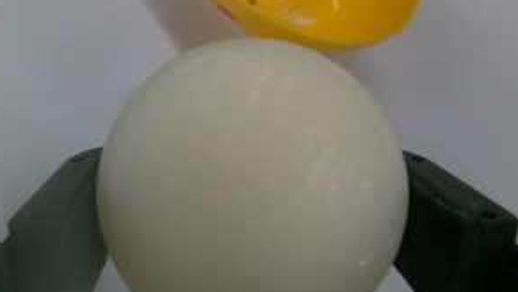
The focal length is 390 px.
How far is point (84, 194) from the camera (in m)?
0.077
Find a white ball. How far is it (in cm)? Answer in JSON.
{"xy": [253, 178], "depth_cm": 6.4}
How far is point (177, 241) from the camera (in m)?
0.067
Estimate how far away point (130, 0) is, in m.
0.194
